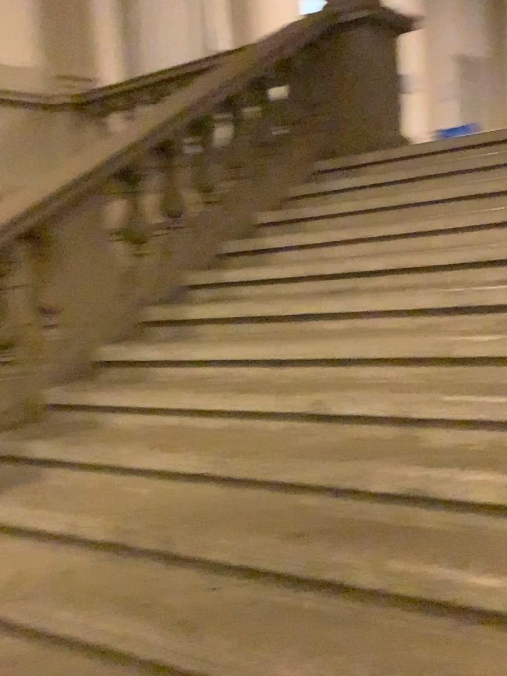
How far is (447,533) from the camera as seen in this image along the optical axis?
2.32m

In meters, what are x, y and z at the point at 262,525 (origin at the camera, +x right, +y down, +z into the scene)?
(0.03, 0.55, 2.59)

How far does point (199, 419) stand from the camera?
10.7ft

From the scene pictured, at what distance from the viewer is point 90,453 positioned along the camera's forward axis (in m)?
3.25

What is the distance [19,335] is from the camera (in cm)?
392

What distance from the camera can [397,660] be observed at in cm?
197

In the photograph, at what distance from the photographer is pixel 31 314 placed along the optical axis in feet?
13.1

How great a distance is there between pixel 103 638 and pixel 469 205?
2.62 meters

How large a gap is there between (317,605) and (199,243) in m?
2.82

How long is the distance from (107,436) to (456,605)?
163cm

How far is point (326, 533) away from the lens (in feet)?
8.09

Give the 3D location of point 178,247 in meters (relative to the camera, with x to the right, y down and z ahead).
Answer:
(-0.40, -0.48, 4.77)

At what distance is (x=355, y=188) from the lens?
4.85 meters

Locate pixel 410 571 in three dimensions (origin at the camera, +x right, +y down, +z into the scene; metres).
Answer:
(0.38, 0.57, 2.19)

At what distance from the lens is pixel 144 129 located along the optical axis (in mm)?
4618
